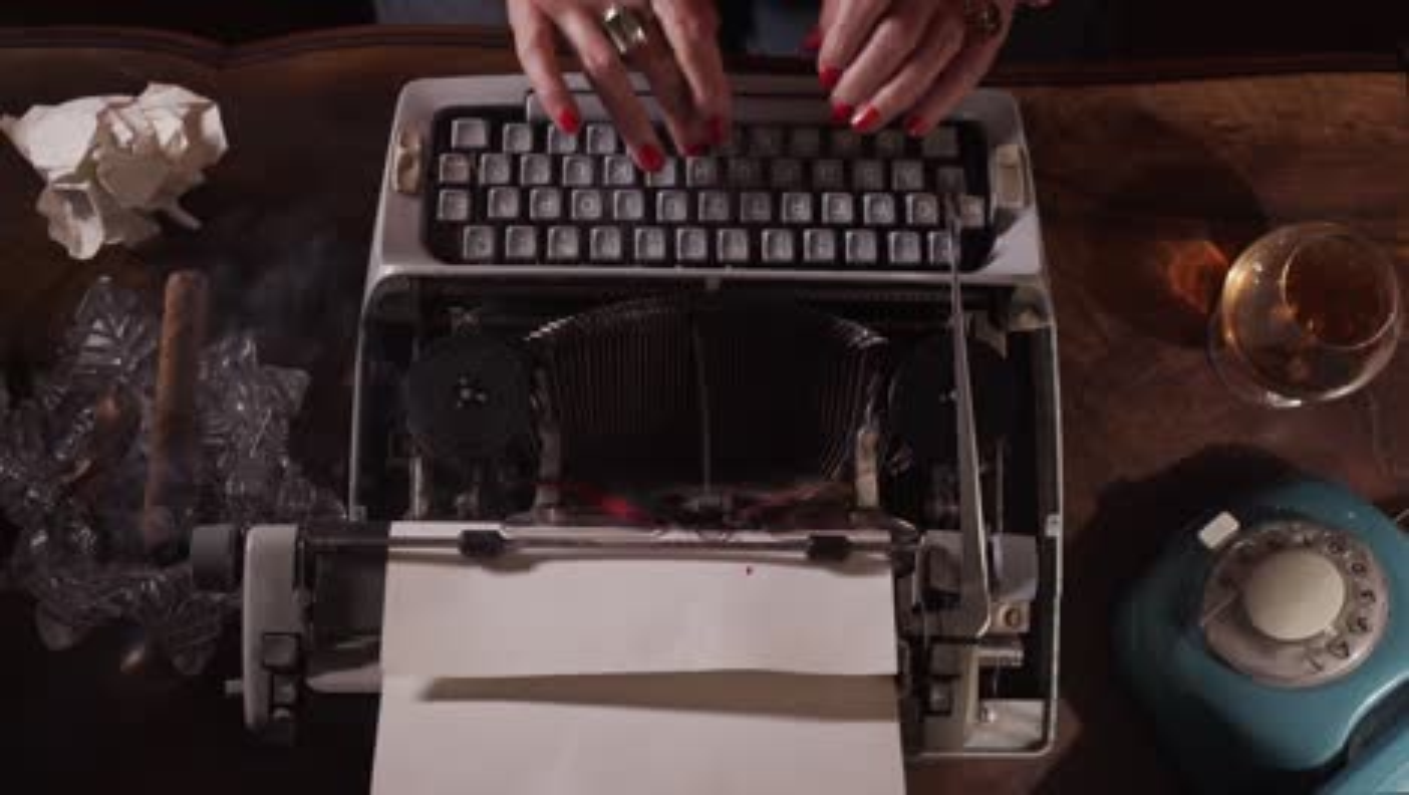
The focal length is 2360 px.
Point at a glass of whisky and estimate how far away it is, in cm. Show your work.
Location: (1305, 317)
Endpoints: (1220, 377), (1386, 257)
Apparent span = √((1386 − 1220)² + (377 − 257)²) = 205 px
Actual span ≈ 9.4 cm
Depth = focal length × actual span ÷ apparent span = 2360 × 9.4 ÷ 205 = 108.2 cm
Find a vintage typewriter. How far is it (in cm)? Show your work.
Location: (699, 383)
Endpoints: (206, 528), (1055, 383)
Apparent span = √((1055 − 206)² + (528 − 383)²) = 861 px
Actual span ≈ 37.4 cm
Depth = focal length × actual span ÷ apparent span = 2360 × 37.4 ÷ 861 = 102.5 cm
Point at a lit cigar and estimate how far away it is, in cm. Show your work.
Location: (176, 417)
Endpoints: (164, 561), (188, 272)
Apparent span = √((188 − 164)² + (561 − 272)²) = 290 px
Actual span ≈ 13.1 cm
Depth = focal length × actual span ÷ apparent span = 2360 × 13.1 ÷ 290 = 106.6 cm
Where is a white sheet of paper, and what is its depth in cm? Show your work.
Location: (630, 615)
Endpoints: (383, 615), (889, 615)
Apparent span = 889 − 383 = 506 px
Actual span ≈ 19.9 cm
Depth = focal length × actual span ÷ apparent span = 2360 × 19.9 ÷ 506 = 92.8 cm
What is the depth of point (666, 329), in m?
1.023
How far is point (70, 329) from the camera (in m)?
1.095
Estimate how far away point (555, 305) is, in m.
1.053
